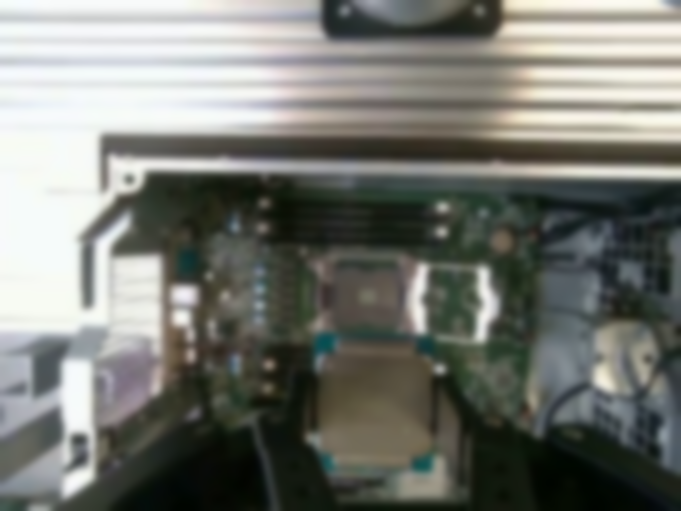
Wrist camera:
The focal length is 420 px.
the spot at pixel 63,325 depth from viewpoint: 40 cm.
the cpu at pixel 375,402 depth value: 16 cm.
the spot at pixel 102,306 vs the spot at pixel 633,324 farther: The spot at pixel 633,324.
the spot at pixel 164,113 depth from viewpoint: 21 cm.
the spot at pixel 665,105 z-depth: 21 cm.
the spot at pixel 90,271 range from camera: 23 cm.
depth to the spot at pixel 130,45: 21 cm.
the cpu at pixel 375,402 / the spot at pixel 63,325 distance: 37 cm.
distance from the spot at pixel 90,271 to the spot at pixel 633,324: 34 cm.
